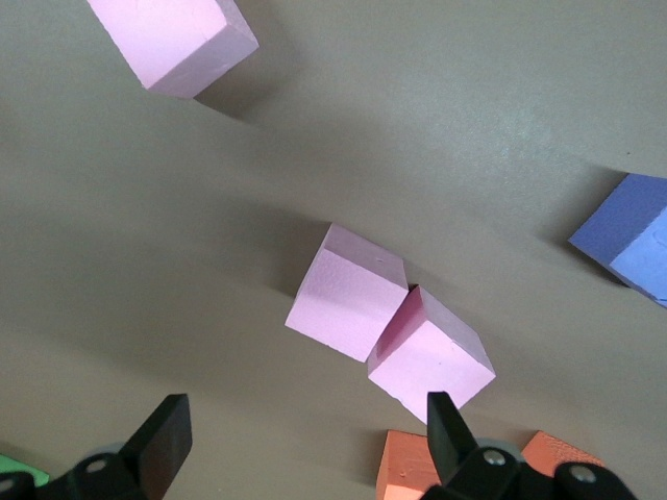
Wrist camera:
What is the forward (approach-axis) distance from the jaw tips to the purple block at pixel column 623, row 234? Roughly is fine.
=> 8 cm
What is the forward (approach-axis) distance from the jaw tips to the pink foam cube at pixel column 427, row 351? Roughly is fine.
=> 9 cm
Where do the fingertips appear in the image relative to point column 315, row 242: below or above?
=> below
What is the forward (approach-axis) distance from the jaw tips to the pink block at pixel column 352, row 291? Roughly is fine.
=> 9 cm
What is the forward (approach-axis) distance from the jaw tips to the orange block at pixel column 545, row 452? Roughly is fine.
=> 14 cm
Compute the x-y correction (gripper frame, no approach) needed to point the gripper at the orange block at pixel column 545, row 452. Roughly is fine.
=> right: 18 cm, then down: 12 cm
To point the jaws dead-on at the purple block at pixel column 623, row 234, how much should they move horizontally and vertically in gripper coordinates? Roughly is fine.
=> right: 18 cm, then up: 6 cm
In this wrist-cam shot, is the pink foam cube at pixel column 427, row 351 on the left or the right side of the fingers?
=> right
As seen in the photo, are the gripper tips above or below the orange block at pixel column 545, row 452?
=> above
